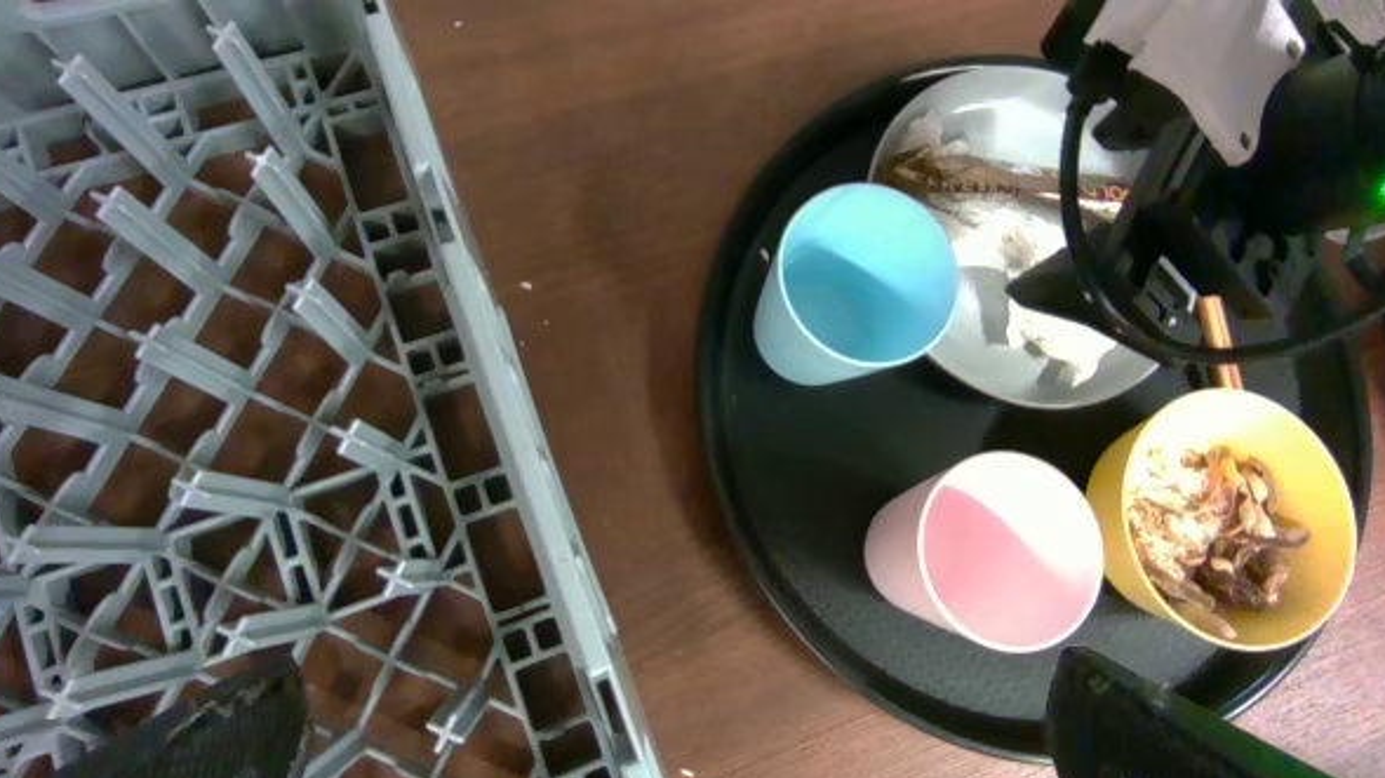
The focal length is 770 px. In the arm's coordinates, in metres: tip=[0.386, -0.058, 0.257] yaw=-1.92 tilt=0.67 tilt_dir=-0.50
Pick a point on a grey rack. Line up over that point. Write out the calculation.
Grey rack: at (135, 116)
Where the gripper would land: (612, 614)
Offset right in the image: about -0.200 m
Offset up in the image: about 0.196 m
Image right, in the arm's axes = (cos(yaw), sin(yaw)) = (cos(-1.92), sin(-1.92)) = (-0.342, -0.940)
Image up, in the arm's axes = (-sin(yaw), cos(yaw)) = (0.940, -0.342)
Move = offset right * image right + offset up * image up = -0.200 * (-0.342, -0.940) + 0.196 * (0.940, -0.342) = (0.253, 0.121) m
New position = tip + move = (0.386, -0.058) + (0.253, 0.121) = (0.639, 0.063) m
Distance to move = sqrt(0.253^2 + 0.121^2) = 0.280 m
Lined up before the move (within 0.02 m)? 0.280 >= 0.02, so no
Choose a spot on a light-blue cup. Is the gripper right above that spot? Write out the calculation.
Light-blue cup: at (861, 280)
Where the gripper would land: (612, 614)
Offset right in the image: about 0.109 m
Offset up in the image: about 0.150 m
Image right, in the arm's axes = (cos(yaw), sin(yaw)) = (cos(-1.92), sin(-1.92)) = (-0.342, -0.940)
Image up, in the arm's axes = (-sin(yaw), cos(yaw)) = (0.940, -0.342)
Move = offset right * image right + offset up * image up = 0.109 * (-0.342, -0.940) + 0.150 * (0.940, -0.342) = (0.104, -0.154) m
New position = tip + move = (0.386, -0.058) + (0.104, -0.154) = (0.490, -0.212) m
Distance to move = sqrt(0.104^2 + (-0.154)^2) = 0.186 m
Lined up (within 0.02 m)? 0.186 >= 0.02, so no
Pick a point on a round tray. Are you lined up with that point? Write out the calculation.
Round tray: at (819, 450)
Where the gripper would land: (612, 614)
Offset right in the image: about 0.100 m
Offset up in the image: about 0.079 m
Image right, in the arm's axes = (cos(yaw), sin(yaw)) = (cos(-1.92), sin(-1.92)) = (-0.342, -0.940)
Image up, in the arm's axes = (-sin(yaw), cos(yaw)) = (0.940, -0.342)
Move = offset right * image right + offset up * image up = 0.100 * (-0.342, -0.940) + 0.079 * (0.940, -0.342) = (0.040, -0.121) m
New position = tip + move = (0.386, -0.058) + (0.040, -0.121) = (0.426, -0.179) m
Distance to move = sqrt(0.040^2 + (-0.121)^2) = 0.127 m
Lined up (within 0.02 m)? 0.127 >= 0.02, so no
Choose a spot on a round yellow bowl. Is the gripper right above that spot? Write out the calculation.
Round yellow bowl: at (1212, 419)
Where the gripper would land: (612, 614)
Offset right in the image: about 0.293 m
Offset up in the image: about 0.094 m
Image right, in the arm's axes = (cos(yaw), sin(yaw)) = (cos(-1.92), sin(-1.92)) = (-0.342, -0.940)
Image up, in the arm's axes = (-sin(yaw), cos(yaw)) = (0.940, -0.342)
Move = offset right * image right + offset up * image up = 0.293 * (-0.342, -0.940) + 0.094 * (0.940, -0.342) = (-0.012, -0.308) m
New position = tip + move = (0.386, -0.058) + (-0.012, -0.308) = (0.374, -0.366) m
Distance to move = sqrt((-0.012)^2 + (-0.308)^2) = 0.308 m
Lined up (within 0.02 m)? 0.308 >= 0.02, so no
